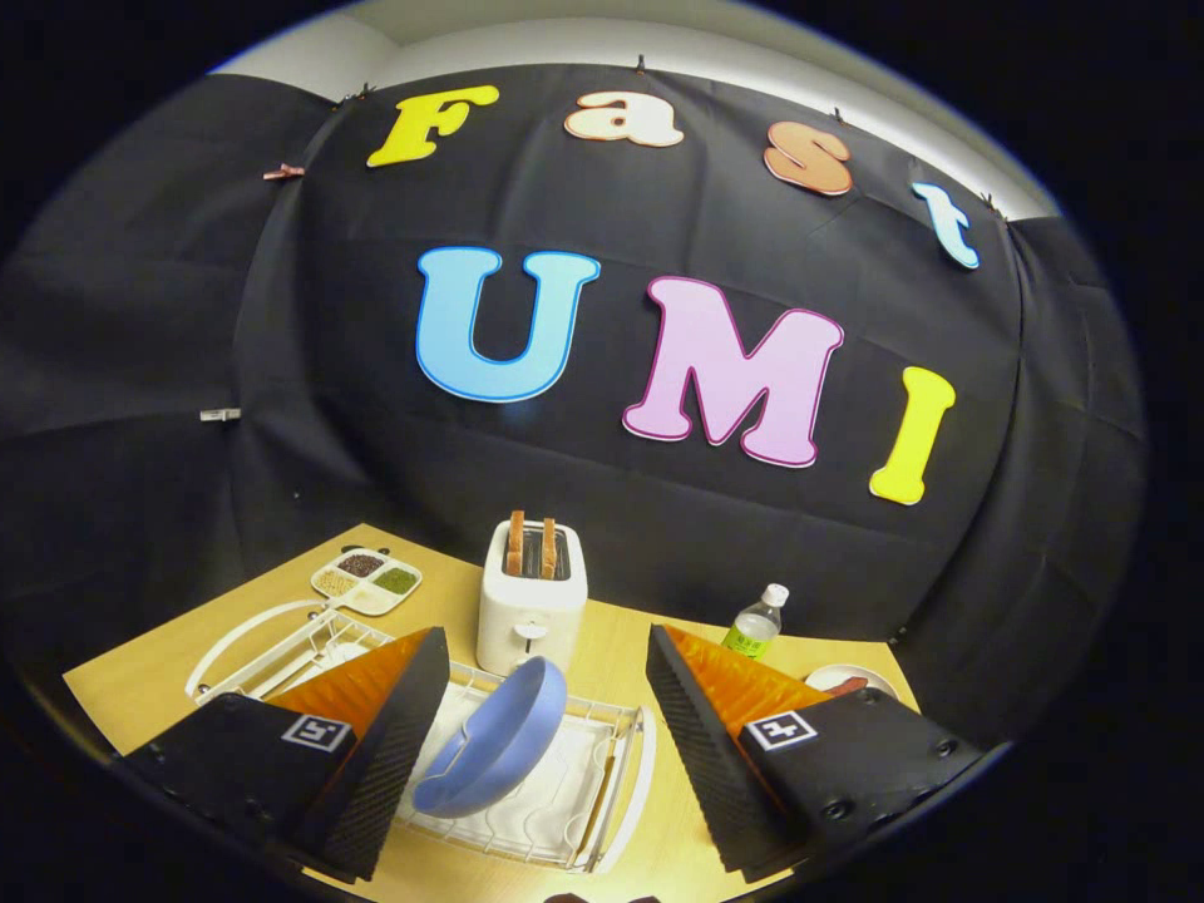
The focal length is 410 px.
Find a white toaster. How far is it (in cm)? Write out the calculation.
Location: (531, 610)
Opposite edges: (480, 594), (585, 603)
Size in pixels = sqrt((585 - 480)**2 + (603 - 594)**2) = 105 px
Actual size ~ 11.4 cm
Distance from the camera = focal length * actual size / size in pixels = 410 * 11.4 / 105 = 44.5 cm
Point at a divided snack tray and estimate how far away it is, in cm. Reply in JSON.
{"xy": [364, 578], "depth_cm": 58.3}
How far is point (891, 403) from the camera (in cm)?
55.8
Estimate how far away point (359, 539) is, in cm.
73.5
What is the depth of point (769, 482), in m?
0.638
